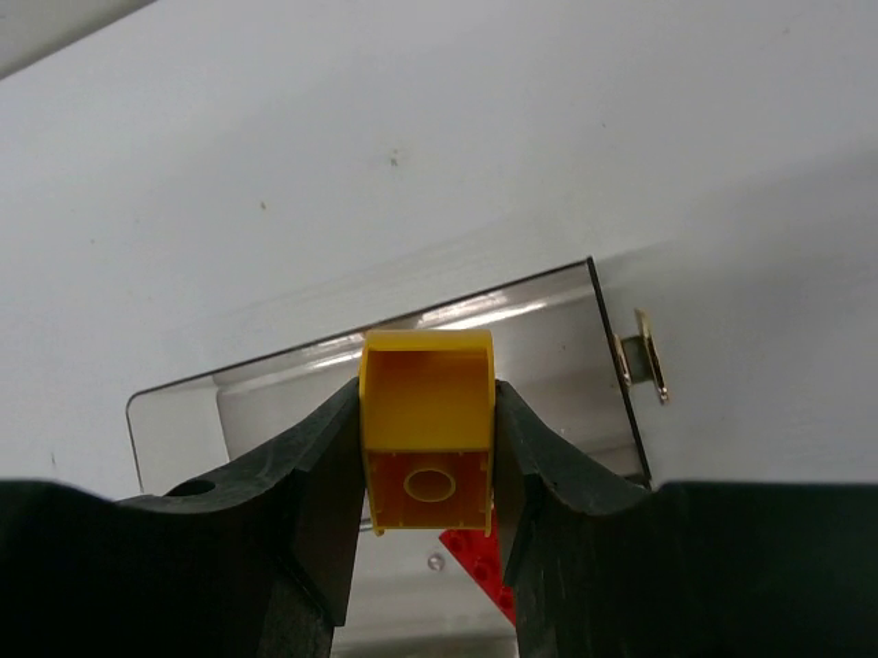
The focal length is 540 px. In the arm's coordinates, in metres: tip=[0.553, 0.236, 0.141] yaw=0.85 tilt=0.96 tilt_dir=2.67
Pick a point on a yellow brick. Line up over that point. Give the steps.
Yellow brick: pixel (427, 411)
Spot straight below the gripper: (429, 394)
Offset right in the picture ≈ 0.007 m
Offset up in the picture ≈ -0.003 m
Picture right, in the arm's axes = (cos(yaw), sin(yaw)) = (cos(0.85), sin(0.85)) = (0.660, 0.751)
Picture up, in the arm's axes = (-sin(yaw), cos(yaw)) = (-0.751, 0.660)
Move = offset right × picture right + offset up × picture up = 0.007 × (0.660, 0.751) + (-0.003) × (-0.751, 0.660) = (0.007, 0.003) m
Goal = tip + move = (0.553, 0.236) + (0.007, 0.003) = (0.560, 0.239) m
Length of the move = √(0.007² + 0.003²) = 0.008 m
Lined up before moving (within 0.02 m)? 0.008 < 0.02, so yes
